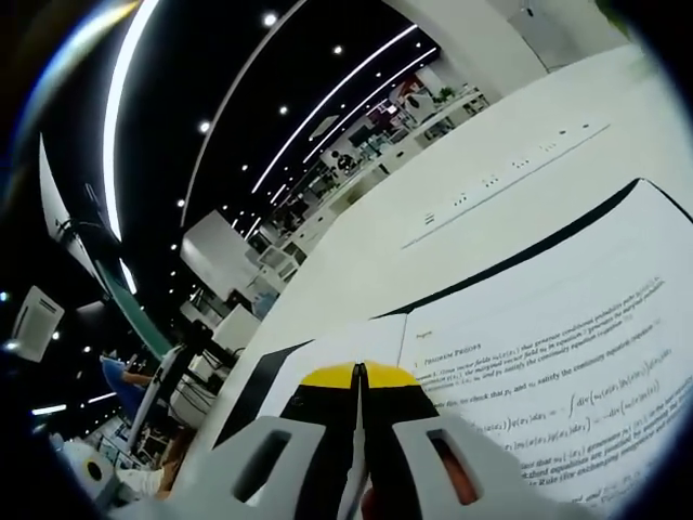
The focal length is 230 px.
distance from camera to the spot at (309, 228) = 104.1in
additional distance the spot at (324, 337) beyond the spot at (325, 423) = 7.4in
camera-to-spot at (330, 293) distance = 13.8in
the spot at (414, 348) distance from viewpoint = 5.3in
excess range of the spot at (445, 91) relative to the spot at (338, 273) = 132.4in
